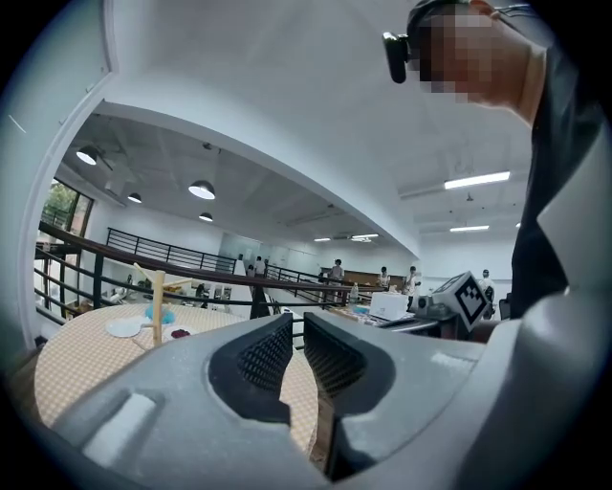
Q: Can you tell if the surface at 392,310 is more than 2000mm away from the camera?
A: No
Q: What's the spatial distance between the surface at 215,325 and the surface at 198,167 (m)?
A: Approx. 4.887m
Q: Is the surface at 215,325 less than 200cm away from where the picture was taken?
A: Yes
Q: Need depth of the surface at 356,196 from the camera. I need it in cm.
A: Approx. 213.4cm
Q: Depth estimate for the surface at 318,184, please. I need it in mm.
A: Approx. 1663mm
